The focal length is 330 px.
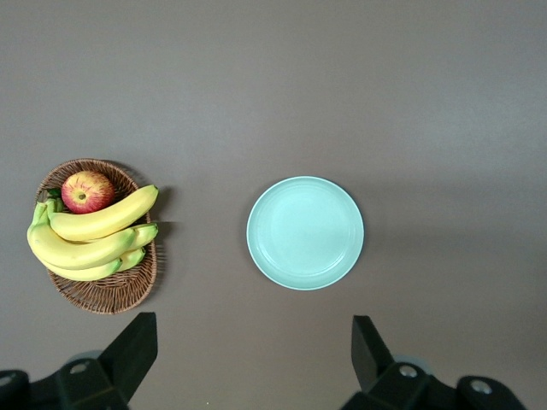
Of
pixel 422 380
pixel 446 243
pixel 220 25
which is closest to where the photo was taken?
pixel 422 380

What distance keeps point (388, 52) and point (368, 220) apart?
11.01 inches

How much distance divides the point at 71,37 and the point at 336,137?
476 millimetres

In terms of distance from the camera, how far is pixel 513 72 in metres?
0.531

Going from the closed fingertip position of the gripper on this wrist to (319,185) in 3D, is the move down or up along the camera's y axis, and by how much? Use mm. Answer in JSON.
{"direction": "up", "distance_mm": 101}

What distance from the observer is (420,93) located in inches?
21.37

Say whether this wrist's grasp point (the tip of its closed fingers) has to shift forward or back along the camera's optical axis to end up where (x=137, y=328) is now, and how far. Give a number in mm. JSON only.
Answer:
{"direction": "back", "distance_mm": 33}

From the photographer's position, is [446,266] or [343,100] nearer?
[343,100]

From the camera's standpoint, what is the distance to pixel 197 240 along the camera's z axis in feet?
1.966

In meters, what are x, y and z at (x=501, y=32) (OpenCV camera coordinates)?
(0.358, -0.280, 0.523)

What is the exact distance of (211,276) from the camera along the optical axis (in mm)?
609

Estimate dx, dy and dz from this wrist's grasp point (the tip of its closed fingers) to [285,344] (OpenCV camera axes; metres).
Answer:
(0.027, 0.194, 0.459)

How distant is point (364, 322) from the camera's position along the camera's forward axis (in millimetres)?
140

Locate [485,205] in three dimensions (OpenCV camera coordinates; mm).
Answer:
(360, -6, 566)

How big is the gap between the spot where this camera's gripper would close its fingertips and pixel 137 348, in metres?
0.057

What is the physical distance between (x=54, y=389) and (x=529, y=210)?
0.687 m

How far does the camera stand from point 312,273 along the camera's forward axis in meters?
0.589

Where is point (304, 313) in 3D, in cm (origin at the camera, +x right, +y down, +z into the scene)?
(5.3, 19.5, 61.2)

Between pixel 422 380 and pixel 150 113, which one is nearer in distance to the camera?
pixel 422 380

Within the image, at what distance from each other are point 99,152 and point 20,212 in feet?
0.631

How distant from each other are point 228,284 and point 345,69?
0.426 meters

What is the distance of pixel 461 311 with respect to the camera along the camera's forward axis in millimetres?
597

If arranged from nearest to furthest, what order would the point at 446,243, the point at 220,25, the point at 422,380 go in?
the point at 422,380 → the point at 220,25 → the point at 446,243

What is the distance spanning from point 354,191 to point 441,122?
183mm

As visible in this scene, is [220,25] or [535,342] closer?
[220,25]

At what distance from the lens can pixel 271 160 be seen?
572 mm

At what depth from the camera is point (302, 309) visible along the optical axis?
610 mm
